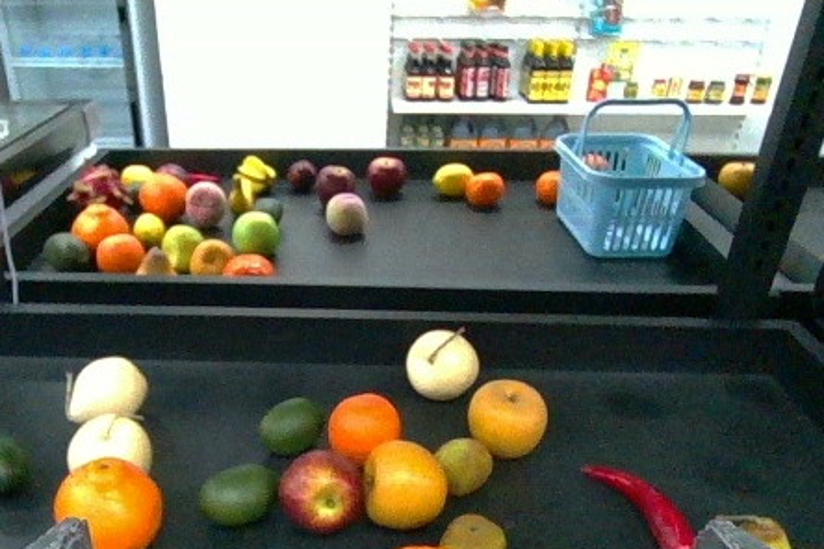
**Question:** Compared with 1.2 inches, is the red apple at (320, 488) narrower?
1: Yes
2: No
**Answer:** 2

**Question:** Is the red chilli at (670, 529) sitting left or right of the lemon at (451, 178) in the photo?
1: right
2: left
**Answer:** 1

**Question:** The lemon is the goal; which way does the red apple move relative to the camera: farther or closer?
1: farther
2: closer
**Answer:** 1

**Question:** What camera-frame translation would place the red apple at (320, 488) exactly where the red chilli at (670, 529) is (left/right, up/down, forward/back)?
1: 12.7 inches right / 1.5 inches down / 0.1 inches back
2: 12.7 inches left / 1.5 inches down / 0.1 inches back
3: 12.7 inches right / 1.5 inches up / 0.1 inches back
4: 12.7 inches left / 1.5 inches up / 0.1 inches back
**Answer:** 1

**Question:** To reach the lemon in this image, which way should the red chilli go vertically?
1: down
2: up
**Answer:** 2

